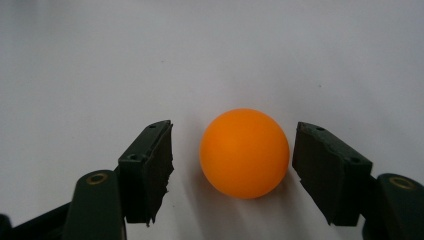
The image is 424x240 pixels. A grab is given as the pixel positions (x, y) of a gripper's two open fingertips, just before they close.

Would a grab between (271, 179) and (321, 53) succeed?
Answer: No

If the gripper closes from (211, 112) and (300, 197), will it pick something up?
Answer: Yes

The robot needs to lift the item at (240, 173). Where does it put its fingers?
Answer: [[182, 147], [304, 174]]

